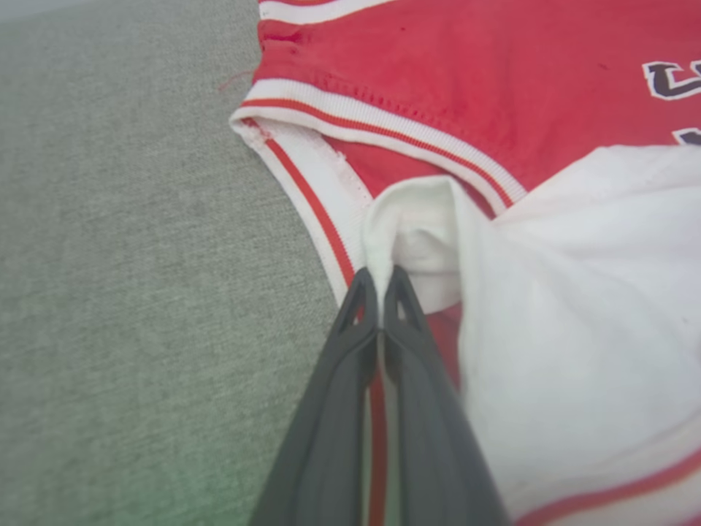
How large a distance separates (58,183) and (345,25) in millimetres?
133

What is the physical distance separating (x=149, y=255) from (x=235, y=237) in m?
0.03

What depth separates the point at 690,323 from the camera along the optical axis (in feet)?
0.29

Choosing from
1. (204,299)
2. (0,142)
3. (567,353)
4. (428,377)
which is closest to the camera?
(428,377)

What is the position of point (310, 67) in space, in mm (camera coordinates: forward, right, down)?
(137, -15, -75)

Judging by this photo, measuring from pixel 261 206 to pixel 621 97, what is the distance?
0.14m

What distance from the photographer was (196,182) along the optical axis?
131 mm

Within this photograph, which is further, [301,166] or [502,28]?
[502,28]

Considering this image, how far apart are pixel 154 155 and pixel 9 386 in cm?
8.5

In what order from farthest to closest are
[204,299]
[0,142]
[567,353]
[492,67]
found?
[0,142], [492,67], [204,299], [567,353]

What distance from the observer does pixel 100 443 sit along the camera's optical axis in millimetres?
100

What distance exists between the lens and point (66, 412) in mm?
105

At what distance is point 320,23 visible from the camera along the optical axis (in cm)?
16.3

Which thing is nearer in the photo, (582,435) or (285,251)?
(582,435)

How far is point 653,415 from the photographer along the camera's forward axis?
3.25 inches

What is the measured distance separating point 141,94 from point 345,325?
142 mm

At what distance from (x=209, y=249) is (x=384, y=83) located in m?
0.09

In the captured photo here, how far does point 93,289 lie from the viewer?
0.12 m

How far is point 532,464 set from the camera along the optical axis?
3.25 inches

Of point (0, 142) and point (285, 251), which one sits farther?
point (0, 142)

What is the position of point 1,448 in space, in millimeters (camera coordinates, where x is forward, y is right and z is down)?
(104, -95, 50)

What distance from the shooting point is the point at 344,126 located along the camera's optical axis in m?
0.12

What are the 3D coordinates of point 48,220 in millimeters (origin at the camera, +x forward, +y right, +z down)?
(133, -105, -15)
